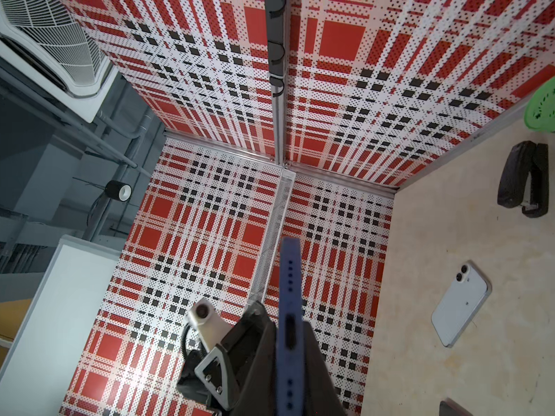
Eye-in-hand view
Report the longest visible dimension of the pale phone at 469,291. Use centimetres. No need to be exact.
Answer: ~15 cm
